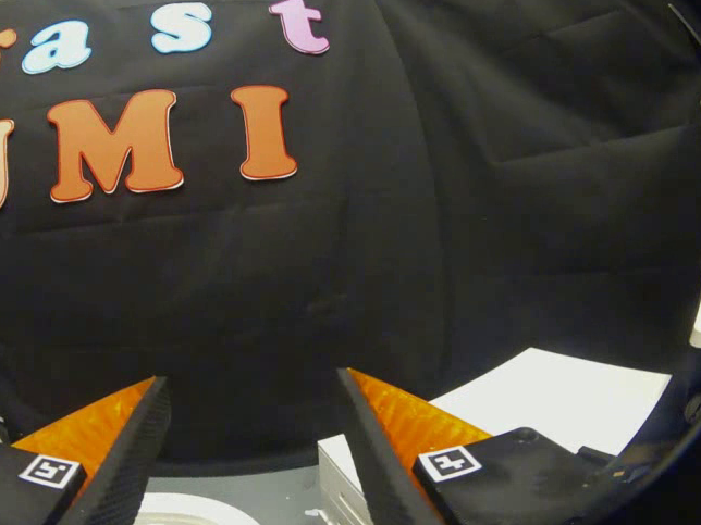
If I drew a straight line from pixel x=163, y=50 to pixel x=321, y=16, how long would it be?
(1) 26.9 cm (2) 59.3 cm (3) 40.0 cm (4) 18.1 cm
2
What is the depth value of pixel x=303, y=437?
(1) 124.1 cm (2) 58.1 cm
1
What depth does the camera see pixel x=427, y=60 at?
(1) 276.5 cm (2) 99.0 cm (3) 165.5 cm
2
Which sits closer to the camera, pixel x=168, y=157 or pixel x=321, y=16, in this frame?
(1) pixel x=168, y=157 (2) pixel x=321, y=16
1
If I'm looking through this camera, how far away is pixel x=163, y=50?
(1) 154.2 cm (2) 75.7 cm
2
Range to pixel x=149, y=226?
(1) 84.1 cm (2) 173.6 cm (3) 358.5 cm
1
Looking at this photo, what's the depth of pixel x=158, y=132?
(1) 80.0 cm (2) 50.5 cm (3) 31.8 cm (4) 126.8 cm
1
